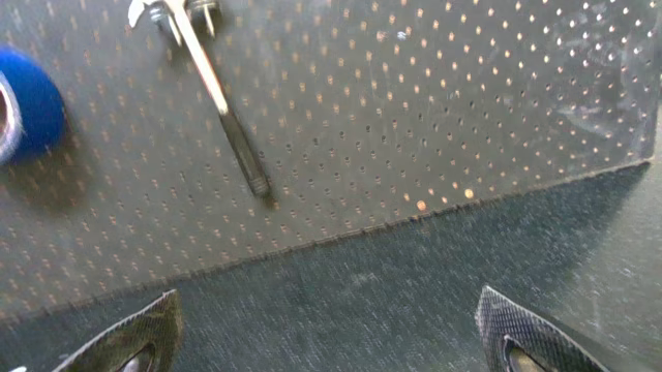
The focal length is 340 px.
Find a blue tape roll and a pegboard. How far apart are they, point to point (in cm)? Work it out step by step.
Blue tape roll: at (31, 98), depth: about 25.2 cm
Pegboard: at (424, 106), depth: about 31.7 cm
Difference in the image plane: about 31.2 cm
Depth difference = 31.7 - 25.2 = 6.5 cm
Straight-line distance = sqrt(difference in the image plane^2 + depth difference^2) = sqrt(31.2^2 + 6.5^2) = 31.9 cm
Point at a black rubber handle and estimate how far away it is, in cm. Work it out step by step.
Pixel: (246, 158)
Opposite edges: (226, 113), (265, 197)
Apparent span = sqrt((265 - 226)^2 + (197 - 113)^2) = 93 px
Actual span: about 8.5 cm
Depth = focal length * actual span / apparent span = 340 * 8.5 / 93 = 31.1 cm
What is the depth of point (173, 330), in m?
0.092
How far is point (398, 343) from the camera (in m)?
0.242
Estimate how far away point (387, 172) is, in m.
0.333
